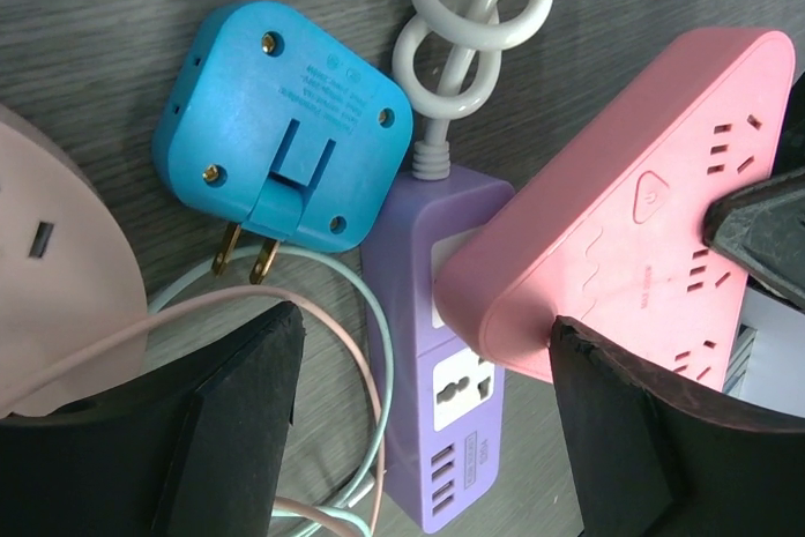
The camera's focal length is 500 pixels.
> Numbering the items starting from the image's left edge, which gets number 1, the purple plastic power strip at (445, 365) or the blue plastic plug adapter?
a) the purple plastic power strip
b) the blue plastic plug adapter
b
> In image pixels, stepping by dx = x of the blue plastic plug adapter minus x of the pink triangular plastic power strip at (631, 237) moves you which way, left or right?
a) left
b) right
a
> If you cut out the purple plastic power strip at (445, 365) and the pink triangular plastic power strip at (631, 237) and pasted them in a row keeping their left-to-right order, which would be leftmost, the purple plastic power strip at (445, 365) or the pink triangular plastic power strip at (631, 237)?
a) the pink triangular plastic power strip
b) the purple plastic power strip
b
